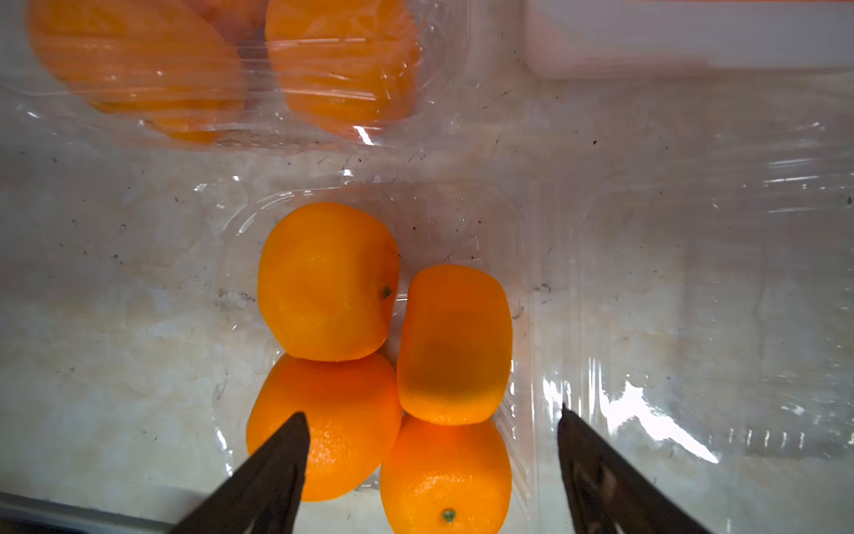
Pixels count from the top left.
<question>If the end effector travels 9.5 cm straight along where it's pointed, does it stop short of the open container seen at (439, 217)? (Y/N)</question>
<answer>Y</answer>
<question>Horizontal and vertical move so the jaws point at the open container seen at (439, 217)?</question>
<answer>0.5 cm to the right, then 2.5 cm up</answer>
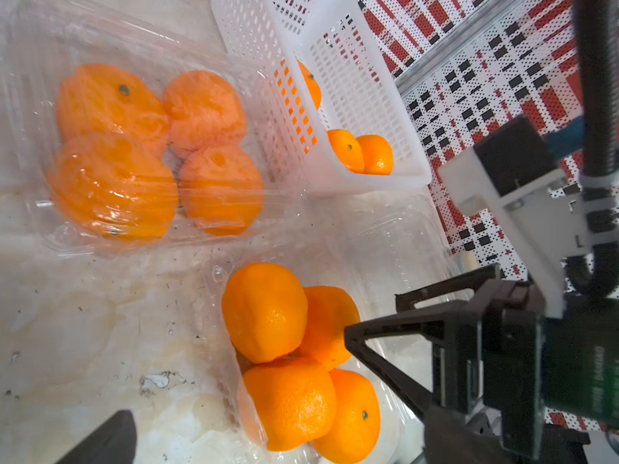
<question>If the end effector travels 7 cm straight along where it's pointed, does it stop short of the closed container seen at (30, 132)? (Y/N)</question>
<answer>Y</answer>
<question>Horizontal and vertical move so the jaws point at the closed container seen at (30, 132)?</question>
<answer>17.7 cm to the left, then 6.6 cm up</answer>
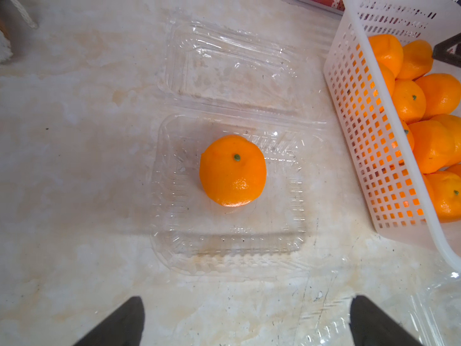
<question>If the end effector travels 18 cm straight along where it's pointed, does it stop short of the white basket seen at (452, 260)? (Y/N)</question>
<answer>N</answer>
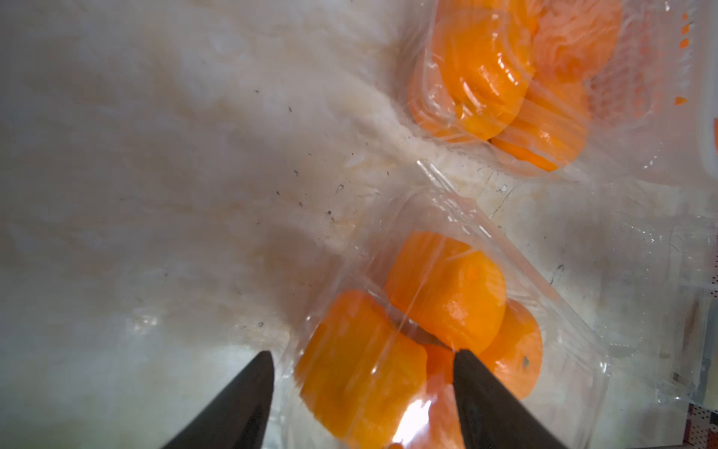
<question>If the end effector travels 4 cm straight along where it's pointed, does it stop short of the orange seen at (361, 369)? (Y/N)</question>
<answer>N</answer>
